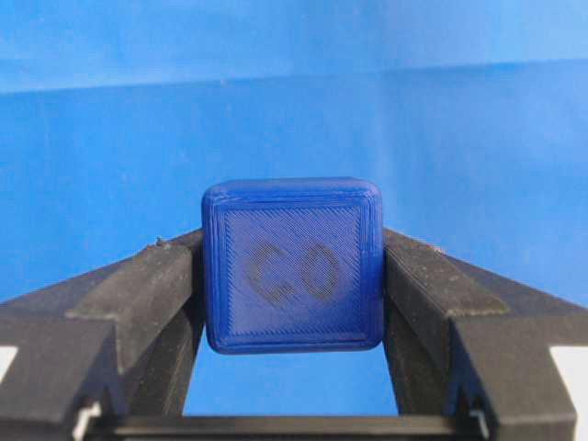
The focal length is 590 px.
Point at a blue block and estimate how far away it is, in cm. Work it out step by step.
Pixel: (295, 245)
Edges: (204, 268), (382, 262)
Size in pixels = √((382 - 204)² + (268 - 262)²) = 178 px
Physical size ≈ 4.0 cm
Depth = focal length · physical size / size in pixels = 590 · 4.0 / 178 = 13.3 cm
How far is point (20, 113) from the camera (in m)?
0.327
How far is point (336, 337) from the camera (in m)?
0.132
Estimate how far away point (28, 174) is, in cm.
32.9
